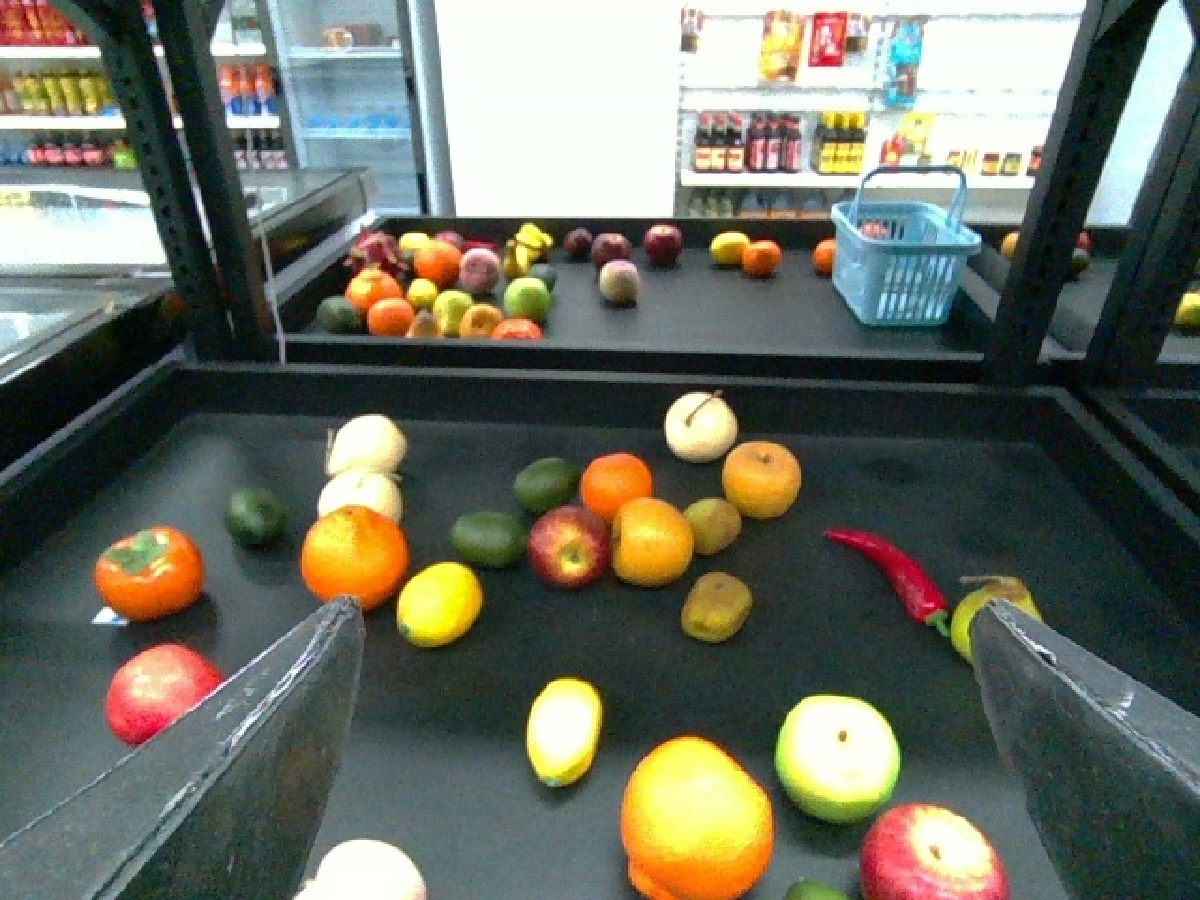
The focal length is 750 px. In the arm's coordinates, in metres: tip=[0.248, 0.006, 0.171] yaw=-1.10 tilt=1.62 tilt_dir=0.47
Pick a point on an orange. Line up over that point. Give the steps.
Orange: at (698, 820)
Spot straight below the gripper: below the image
Error right in the image ≈ 0.041 m
Error up in the image ≈ 0.220 m
Image right, in the arm's axes = (cos(yaw), sin(yaw)) = (cos(-1.10), sin(-1.10)) = (0.454, -0.891)
Image up, in the arm's axes = (-sin(yaw), cos(yaw)) = (0.891, 0.454)
Move = error right × image right + error up × image up = 0.041 × (0.454, -0.891) + 0.220 × (0.891, 0.454) = (0.215, 0.063) m
New position = tip + move = (0.248, 0.006) + (0.215, 0.063) = (0.463, 0.069) m
Distance to move = √(0.215² + 0.063²) = 0.224 m
Lined up before moving (within 0.02 m)? 0.224 ≥ 0.02, so no
